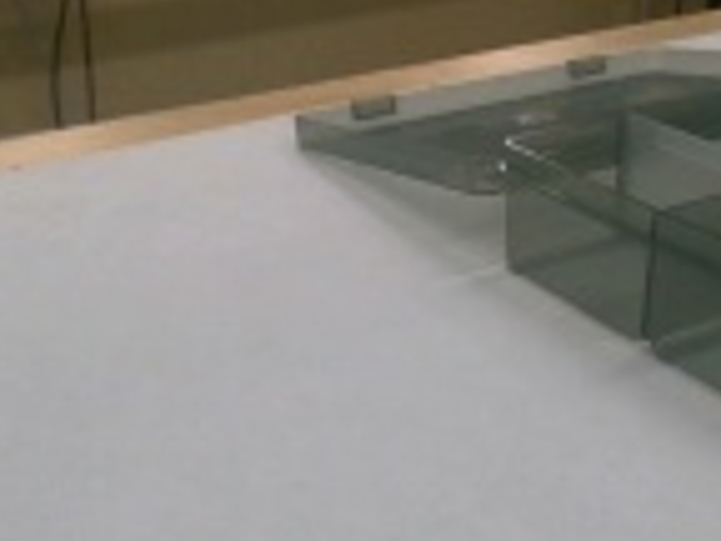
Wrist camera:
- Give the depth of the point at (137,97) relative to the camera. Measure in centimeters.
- The depth is 165.8 cm.
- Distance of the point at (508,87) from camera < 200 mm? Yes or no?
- no
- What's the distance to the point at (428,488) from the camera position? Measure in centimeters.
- Estimated at 24.8 cm.
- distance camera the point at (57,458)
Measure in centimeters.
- It's roughly 26.1 cm from the lens.
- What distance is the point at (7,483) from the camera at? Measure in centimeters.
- Somewhere near 25.1 cm.
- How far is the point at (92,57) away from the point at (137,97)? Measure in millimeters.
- 89 mm
